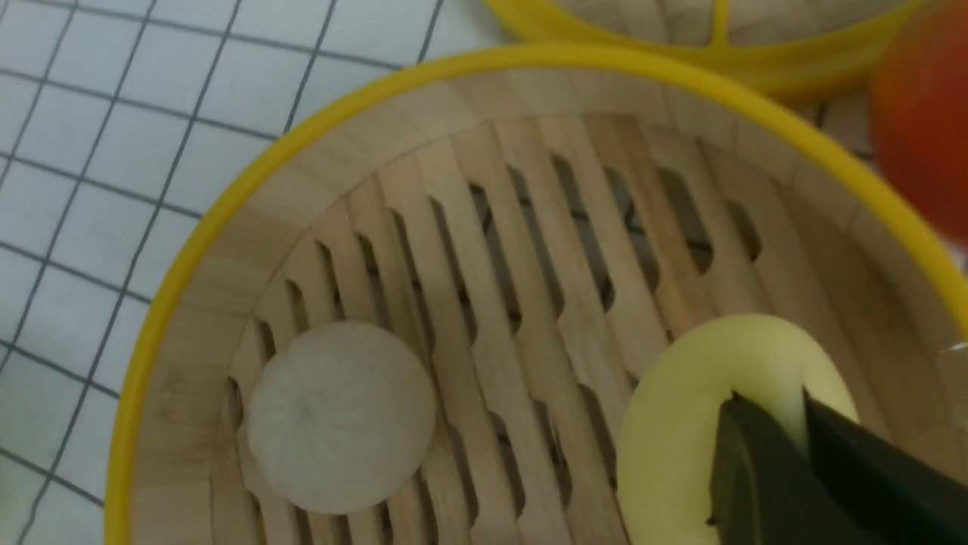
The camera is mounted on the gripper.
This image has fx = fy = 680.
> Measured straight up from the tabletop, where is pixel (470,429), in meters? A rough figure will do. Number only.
0.03
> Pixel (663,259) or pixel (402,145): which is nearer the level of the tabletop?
pixel (663,259)
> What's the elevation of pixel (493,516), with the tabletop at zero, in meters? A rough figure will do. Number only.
0.03
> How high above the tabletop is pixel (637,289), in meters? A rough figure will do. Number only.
0.02
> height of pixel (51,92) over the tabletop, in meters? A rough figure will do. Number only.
0.00
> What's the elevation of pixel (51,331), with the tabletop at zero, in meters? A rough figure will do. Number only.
0.00
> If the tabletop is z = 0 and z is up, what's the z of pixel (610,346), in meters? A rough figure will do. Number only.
0.02
